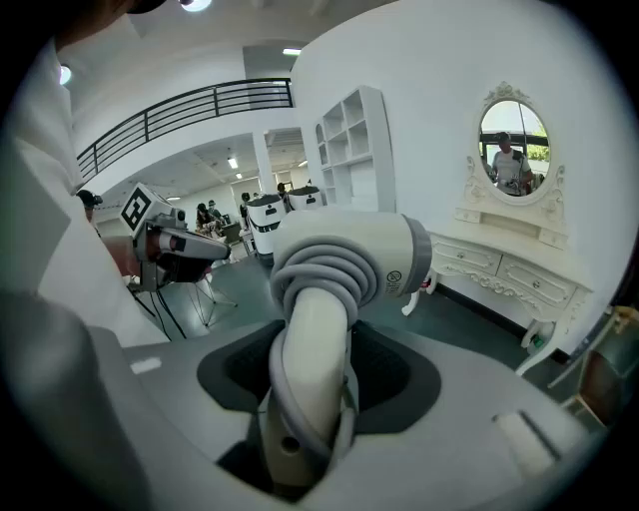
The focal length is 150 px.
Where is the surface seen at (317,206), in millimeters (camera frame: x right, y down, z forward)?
(-56, -800, 2517)

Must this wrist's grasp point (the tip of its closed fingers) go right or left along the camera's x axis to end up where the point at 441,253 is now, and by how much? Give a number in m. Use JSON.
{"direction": "right", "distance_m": 0.700}

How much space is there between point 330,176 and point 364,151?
603mm

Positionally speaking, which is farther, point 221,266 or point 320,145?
point 221,266

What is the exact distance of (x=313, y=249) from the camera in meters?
0.097

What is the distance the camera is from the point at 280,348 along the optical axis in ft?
0.239

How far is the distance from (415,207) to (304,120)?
2572 millimetres

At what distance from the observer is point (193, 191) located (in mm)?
4148

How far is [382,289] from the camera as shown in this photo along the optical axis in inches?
3.95

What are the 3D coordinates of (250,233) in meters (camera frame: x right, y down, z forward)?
(-1.312, -0.369, 2.660)

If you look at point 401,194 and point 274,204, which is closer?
point 401,194

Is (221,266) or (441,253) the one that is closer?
(441,253)

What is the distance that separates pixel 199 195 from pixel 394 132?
6042 mm

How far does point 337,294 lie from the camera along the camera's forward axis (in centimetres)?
8.8

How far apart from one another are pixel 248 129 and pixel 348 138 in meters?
2.267

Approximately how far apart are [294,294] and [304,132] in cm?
332.0

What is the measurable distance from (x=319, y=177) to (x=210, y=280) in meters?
2.674

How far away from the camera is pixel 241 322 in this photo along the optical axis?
1394 mm

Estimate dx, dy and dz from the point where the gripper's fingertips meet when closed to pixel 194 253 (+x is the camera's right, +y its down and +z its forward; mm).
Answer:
(-177, -53, 77)

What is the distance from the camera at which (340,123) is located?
1.578 metres

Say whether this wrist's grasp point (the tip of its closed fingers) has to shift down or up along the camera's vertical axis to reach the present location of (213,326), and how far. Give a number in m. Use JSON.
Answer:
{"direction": "down", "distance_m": 0.770}

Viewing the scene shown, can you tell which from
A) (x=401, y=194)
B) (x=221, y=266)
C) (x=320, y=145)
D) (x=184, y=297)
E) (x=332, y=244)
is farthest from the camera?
(x=221, y=266)

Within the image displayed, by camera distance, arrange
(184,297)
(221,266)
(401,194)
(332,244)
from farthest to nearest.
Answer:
1. (221,266)
2. (184,297)
3. (401,194)
4. (332,244)

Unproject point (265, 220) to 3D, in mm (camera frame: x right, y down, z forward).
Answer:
(-810, -481, 2116)

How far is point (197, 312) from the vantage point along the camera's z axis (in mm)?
1588

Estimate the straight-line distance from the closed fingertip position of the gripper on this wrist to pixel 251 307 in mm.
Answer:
1775

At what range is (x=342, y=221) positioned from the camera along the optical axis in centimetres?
10.6
